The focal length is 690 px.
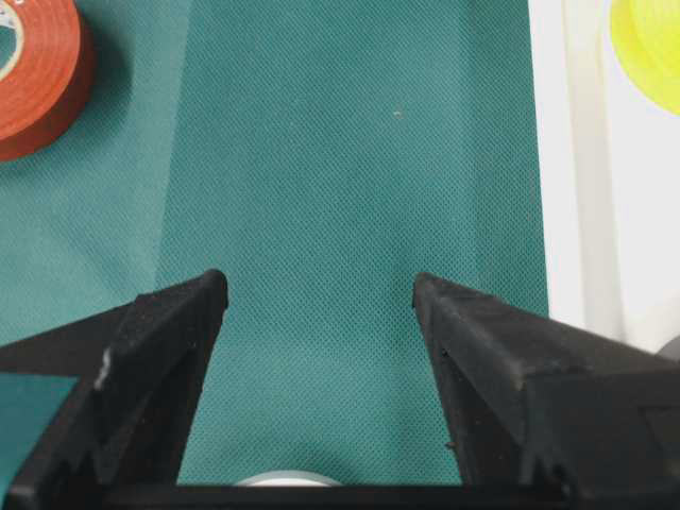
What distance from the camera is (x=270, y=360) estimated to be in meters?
0.242

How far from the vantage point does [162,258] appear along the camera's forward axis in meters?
0.246

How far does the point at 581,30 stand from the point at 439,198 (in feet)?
0.281

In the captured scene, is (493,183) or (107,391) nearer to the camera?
(107,391)

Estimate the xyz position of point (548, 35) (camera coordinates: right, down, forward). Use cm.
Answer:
(6.7, -7.2, 21.7)

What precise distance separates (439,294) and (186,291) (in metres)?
0.049

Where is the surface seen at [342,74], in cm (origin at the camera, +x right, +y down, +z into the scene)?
(0.3, -7.1, 26.0)

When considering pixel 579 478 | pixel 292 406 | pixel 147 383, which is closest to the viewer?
pixel 579 478

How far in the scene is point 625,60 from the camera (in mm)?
254

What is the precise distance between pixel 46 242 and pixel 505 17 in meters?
0.190

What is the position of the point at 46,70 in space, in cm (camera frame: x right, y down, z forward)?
(-9.9, -6.6, 23.5)

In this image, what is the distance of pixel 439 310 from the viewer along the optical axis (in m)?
0.135

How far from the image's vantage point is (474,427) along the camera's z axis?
0.123 metres

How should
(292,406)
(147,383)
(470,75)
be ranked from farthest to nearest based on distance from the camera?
(470,75) > (292,406) > (147,383)

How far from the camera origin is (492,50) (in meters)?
0.263

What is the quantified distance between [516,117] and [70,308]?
176mm

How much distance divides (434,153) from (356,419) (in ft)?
0.330

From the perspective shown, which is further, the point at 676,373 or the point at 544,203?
the point at 544,203

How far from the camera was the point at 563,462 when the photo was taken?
8.2 centimetres

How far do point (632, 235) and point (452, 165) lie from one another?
0.070 meters

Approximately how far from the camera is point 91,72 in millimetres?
252

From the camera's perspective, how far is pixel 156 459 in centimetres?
11.7
